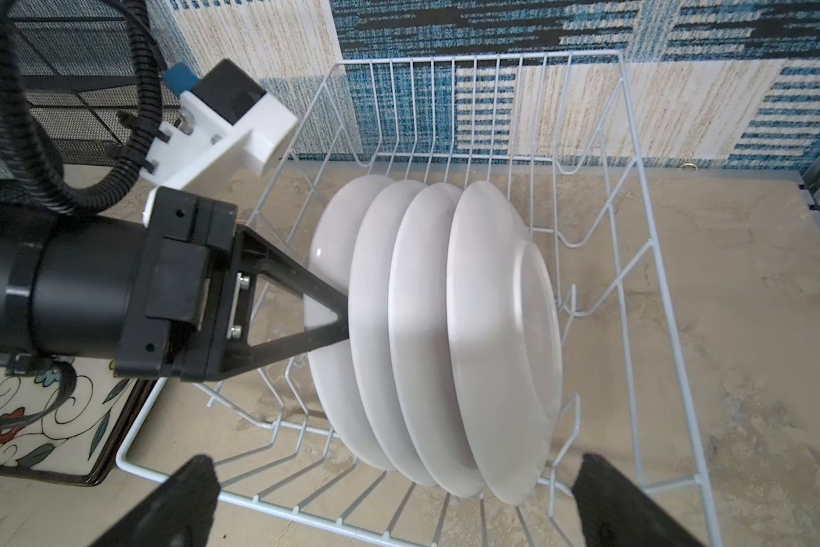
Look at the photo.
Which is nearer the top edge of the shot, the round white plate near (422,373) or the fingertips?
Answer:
the round white plate near (422,373)
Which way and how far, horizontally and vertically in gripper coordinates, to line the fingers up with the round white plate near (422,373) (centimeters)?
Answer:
1.2 centimeters right / 4.1 centimeters down
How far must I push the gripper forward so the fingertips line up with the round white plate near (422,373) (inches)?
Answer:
3.4 inches
